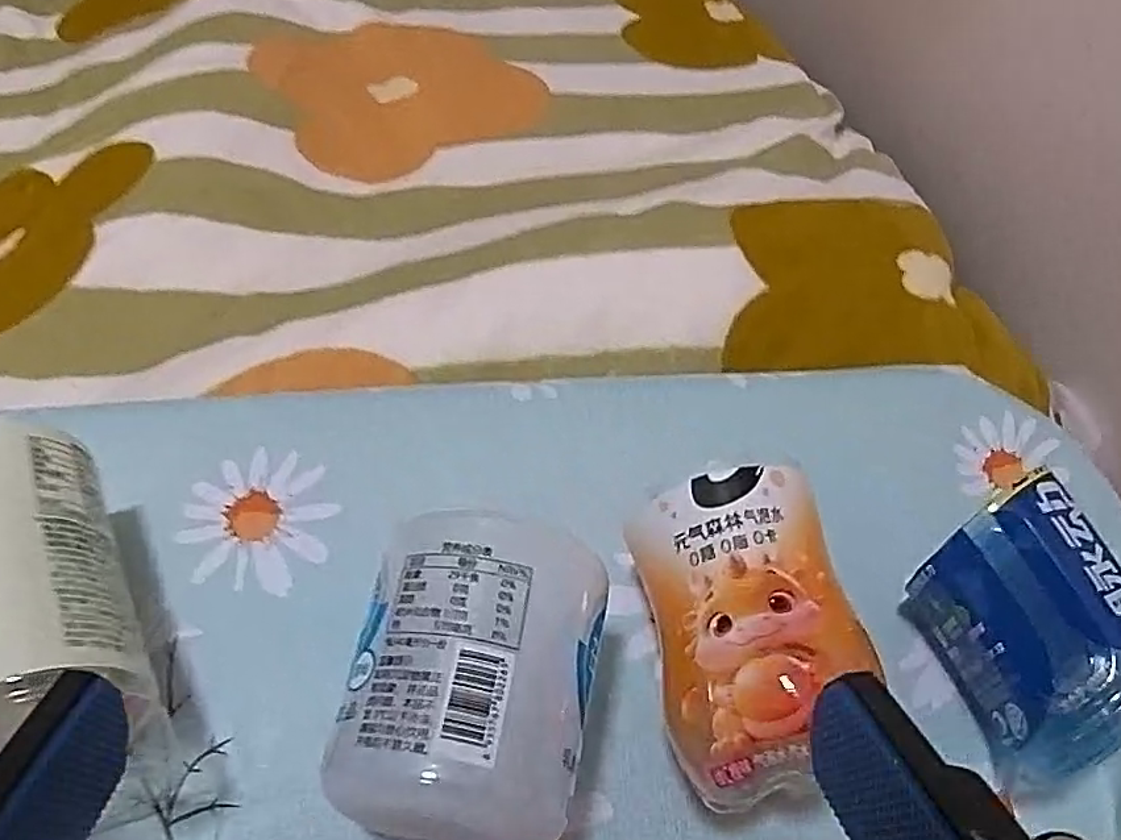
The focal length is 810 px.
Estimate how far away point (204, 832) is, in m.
0.205
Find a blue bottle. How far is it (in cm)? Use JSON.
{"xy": [1037, 620], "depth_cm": 18.9}
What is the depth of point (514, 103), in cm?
73.0
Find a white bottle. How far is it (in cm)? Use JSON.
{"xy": [473, 661], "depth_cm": 17.7}
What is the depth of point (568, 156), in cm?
67.6
